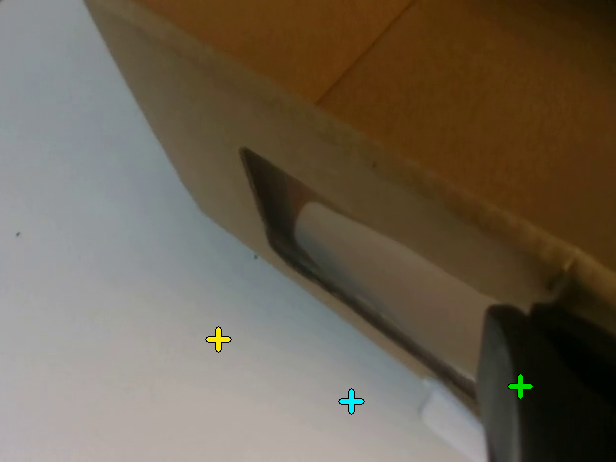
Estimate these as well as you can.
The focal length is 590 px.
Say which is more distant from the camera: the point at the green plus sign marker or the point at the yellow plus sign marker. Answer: The point at the yellow plus sign marker is farther.
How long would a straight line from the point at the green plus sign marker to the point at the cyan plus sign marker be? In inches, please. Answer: 11.6 in or so.
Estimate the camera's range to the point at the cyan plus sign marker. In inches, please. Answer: It's 14.5 in away.
